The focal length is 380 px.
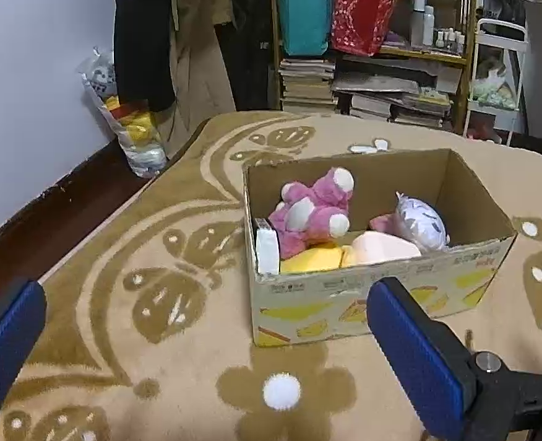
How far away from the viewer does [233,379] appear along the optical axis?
318 mm

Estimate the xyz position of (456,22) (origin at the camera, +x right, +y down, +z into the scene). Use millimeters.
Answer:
(741, -704, 1184)

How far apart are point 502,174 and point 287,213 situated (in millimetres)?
432

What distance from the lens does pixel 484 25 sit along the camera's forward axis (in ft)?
3.27

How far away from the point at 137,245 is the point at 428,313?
0.35 meters

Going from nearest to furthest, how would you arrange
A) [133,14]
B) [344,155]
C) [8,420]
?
1. [8,420]
2. [344,155]
3. [133,14]

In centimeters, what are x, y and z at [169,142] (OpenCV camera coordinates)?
(-35.7, -27.7, 130.2)

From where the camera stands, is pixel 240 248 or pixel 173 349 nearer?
pixel 173 349

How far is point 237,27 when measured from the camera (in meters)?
1.22

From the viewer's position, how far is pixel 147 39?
3.375 ft

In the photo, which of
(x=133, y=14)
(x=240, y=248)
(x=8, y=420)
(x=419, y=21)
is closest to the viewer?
(x=8, y=420)

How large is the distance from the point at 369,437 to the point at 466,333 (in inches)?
5.96

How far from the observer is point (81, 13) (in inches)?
40.39

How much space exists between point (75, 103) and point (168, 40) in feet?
1.31

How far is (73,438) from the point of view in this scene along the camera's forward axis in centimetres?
25.2

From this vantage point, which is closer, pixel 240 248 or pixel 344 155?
pixel 344 155

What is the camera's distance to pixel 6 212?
99.4cm

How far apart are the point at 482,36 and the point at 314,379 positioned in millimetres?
1177

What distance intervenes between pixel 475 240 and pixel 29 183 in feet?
4.00

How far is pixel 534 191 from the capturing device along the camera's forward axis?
51.8 cm

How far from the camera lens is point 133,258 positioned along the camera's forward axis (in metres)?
0.44

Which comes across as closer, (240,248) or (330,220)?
(330,220)

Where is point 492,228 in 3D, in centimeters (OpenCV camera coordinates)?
(22.3, 1.5, 33.6)
